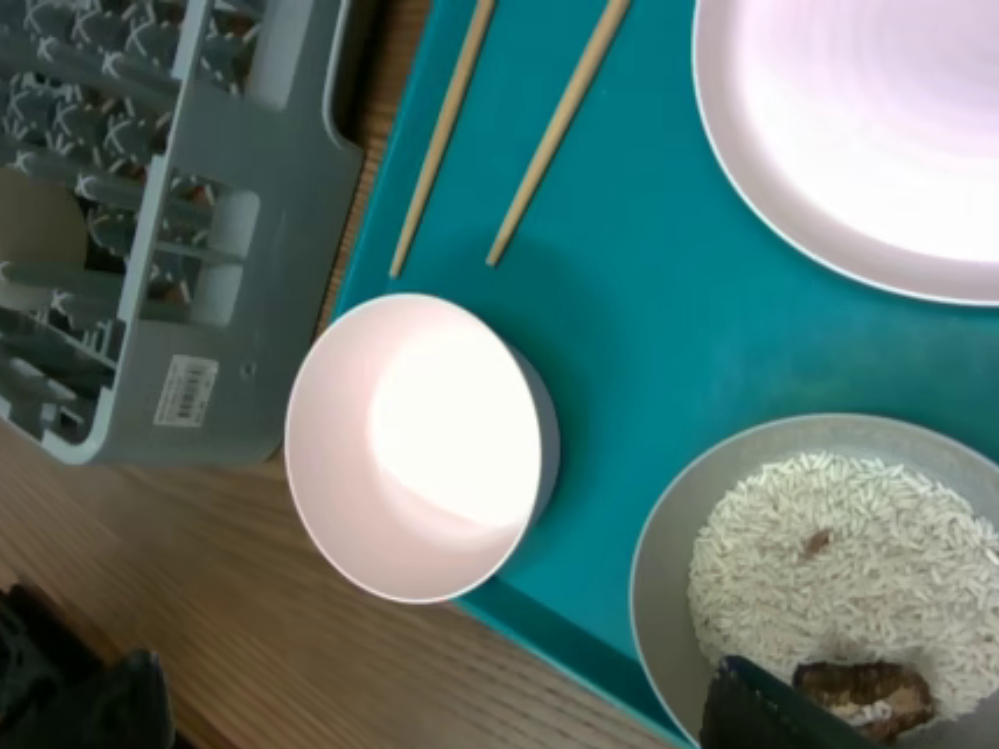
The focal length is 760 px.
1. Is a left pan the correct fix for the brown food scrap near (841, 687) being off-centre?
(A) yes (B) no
B
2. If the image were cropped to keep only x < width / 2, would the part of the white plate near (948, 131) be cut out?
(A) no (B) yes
B
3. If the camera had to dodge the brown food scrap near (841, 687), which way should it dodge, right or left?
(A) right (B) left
B
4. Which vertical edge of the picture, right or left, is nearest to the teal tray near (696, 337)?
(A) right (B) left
A
